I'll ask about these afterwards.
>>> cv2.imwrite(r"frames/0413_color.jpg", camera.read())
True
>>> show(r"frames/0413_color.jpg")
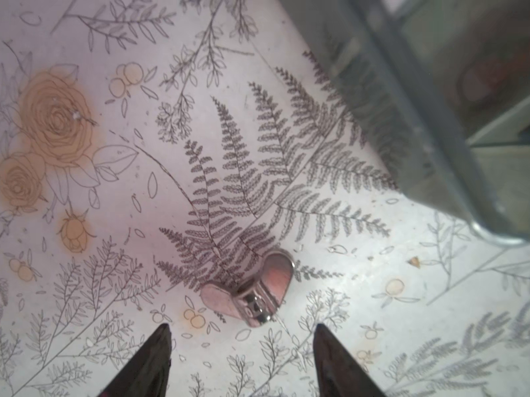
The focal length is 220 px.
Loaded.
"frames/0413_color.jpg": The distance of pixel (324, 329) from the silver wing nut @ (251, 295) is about 4.0 centimeters.
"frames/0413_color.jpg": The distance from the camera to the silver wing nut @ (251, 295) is 11.0 centimeters.
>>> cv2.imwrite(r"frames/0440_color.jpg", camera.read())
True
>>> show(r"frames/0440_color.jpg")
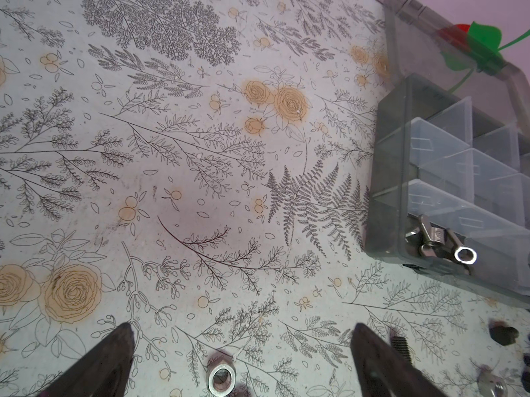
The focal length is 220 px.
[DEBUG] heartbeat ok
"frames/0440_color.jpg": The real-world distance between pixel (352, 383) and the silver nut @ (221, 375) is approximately 12.8 centimeters.
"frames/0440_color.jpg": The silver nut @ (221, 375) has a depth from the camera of 17.3 centimeters.
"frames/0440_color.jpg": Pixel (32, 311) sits 14.0 centimeters from the camera.
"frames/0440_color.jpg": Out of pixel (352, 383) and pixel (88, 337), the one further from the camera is pixel (352, 383).
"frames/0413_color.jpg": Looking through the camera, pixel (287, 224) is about 11.4 centimeters away.
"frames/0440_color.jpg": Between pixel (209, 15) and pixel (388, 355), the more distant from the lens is pixel (209, 15).
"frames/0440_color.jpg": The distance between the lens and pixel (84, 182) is 17.1 centimeters.
